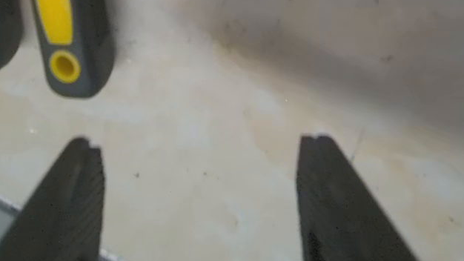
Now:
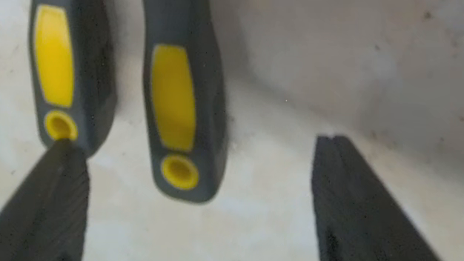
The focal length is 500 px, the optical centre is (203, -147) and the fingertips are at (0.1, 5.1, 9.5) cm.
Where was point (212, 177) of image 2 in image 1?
[94, 71]
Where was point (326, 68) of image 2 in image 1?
out of view
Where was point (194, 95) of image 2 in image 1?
out of view
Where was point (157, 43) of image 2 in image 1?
out of view
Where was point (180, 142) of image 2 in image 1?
[62, 37]
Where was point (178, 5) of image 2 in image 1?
out of view
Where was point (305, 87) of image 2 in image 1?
out of view
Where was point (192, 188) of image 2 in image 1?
[76, 81]
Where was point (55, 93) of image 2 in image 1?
out of view
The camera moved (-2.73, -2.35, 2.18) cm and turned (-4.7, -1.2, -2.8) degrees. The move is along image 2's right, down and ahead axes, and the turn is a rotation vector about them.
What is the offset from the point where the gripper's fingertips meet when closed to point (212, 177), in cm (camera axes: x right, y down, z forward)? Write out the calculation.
Match in image 1: (94, 71)
Lens distortion: small
With the camera's turn undone = (94, 71) rotated by (4.7, 1.2, 2.8) degrees = (99, 18)
Shift in y = 18 - 177 = -159 px
Pixels from centre = 18 - (-147) = 165 px
Depth = (focal length * move down - pixels from centre * move ahead) / shift = (500 * (-2.35) - 165 * 2.18) / (-159) = (-1175 - 359.7) / (-159) = -1534.7 / (-159) = 9.7 cm
Right of the camera: about 0.2 cm
Down from the camera: about 5.9 cm
Offset = (right, down, depth) - fingertips = (0.2, 5.9, 9.7) - (0.1, 5.1, 9.5) = (0.1, 0.8, 0.2) cm
If I closed now, would that point be between the fingertips? yes
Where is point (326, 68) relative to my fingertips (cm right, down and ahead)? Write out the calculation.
Match in image 1: out of view, so can't triangulate
Depth by eye: about 9.7 cm
Right of the camera: about 2.4 cm
Down from the camera: about 3.9 cm
Offset = (right, down, depth) - fingertips = (2.4, 3.9, 9.7) - (0.1, 5.1, 9.5) = (2.3, -1.2, 0.2) cm
If I closed now, would that point be between the fingertips? maybe
